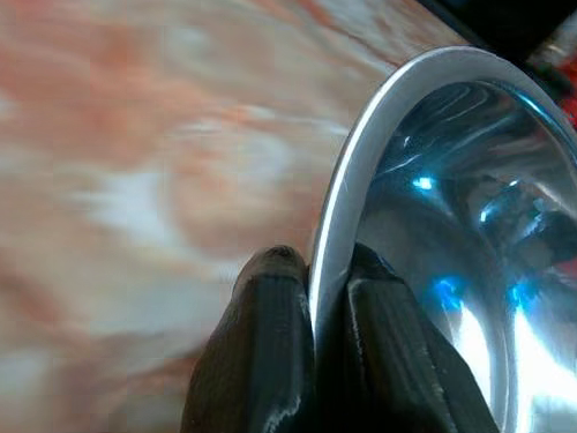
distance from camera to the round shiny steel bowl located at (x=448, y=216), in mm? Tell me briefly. Approximately 167 mm.
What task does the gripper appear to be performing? The gripper appears to be grasping a metal bowl by its edge.
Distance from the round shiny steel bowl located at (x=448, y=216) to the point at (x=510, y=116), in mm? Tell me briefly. Looks like 39 mm.
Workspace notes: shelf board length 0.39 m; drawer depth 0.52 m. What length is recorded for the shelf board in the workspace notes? The recorded length of the shelf board is 0.39 m.
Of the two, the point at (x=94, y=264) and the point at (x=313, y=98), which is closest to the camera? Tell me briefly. The point at (x=94, y=264), I think.
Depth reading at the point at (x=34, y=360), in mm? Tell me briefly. That's 132 mm.
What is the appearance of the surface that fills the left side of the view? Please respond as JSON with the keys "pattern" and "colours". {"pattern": "marbled", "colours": ["orange-pink", "cream"]}
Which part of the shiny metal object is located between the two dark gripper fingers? Its rim
